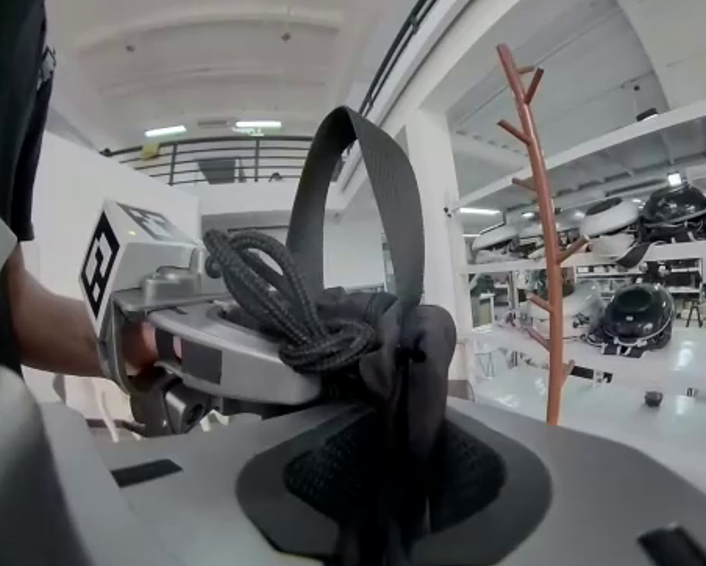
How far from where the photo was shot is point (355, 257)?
490.7 centimetres

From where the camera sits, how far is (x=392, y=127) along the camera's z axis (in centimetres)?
198.8

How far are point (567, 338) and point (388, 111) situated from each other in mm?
2422

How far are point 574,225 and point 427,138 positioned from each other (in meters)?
1.223

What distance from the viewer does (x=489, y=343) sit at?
1270 millimetres

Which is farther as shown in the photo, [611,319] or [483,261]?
[483,261]

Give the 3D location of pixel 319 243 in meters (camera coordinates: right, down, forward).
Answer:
(-0.020, -0.024, 0.143)

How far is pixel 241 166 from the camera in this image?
3.947 m

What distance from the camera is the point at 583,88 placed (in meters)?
1.132

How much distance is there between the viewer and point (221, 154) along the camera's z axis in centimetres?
382.6

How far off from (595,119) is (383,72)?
2.638 metres

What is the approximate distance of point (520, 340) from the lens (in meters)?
1.072

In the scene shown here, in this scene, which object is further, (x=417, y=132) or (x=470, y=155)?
(x=470, y=155)

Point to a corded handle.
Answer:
(277, 293)

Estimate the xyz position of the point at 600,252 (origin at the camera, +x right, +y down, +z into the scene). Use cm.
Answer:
(88.0, -10.9, 57.1)

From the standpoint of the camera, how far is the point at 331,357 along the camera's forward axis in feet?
0.329

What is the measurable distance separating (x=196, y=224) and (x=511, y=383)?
3.113 m

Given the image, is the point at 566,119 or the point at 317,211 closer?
the point at 317,211
